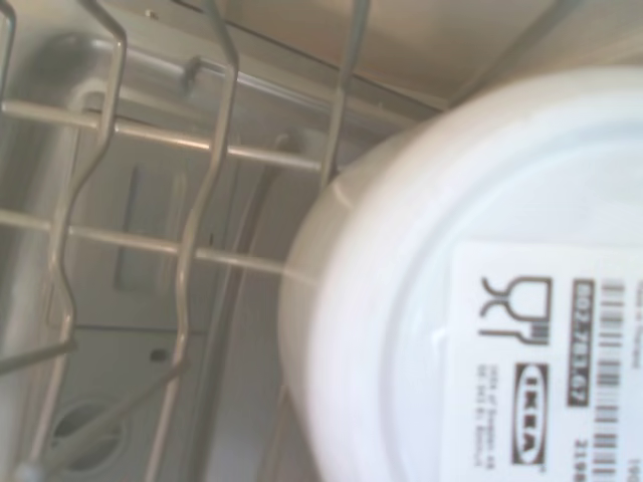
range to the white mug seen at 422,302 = 0.087 m
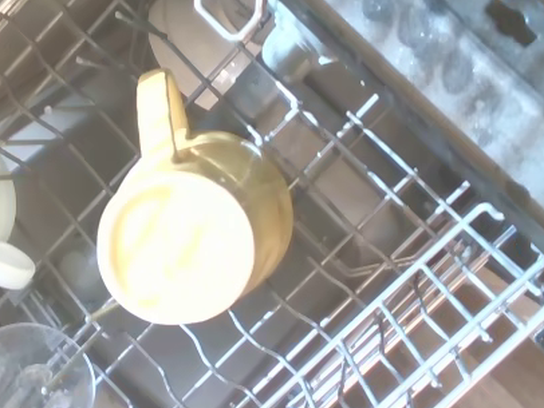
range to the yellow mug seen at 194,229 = 0.388 m
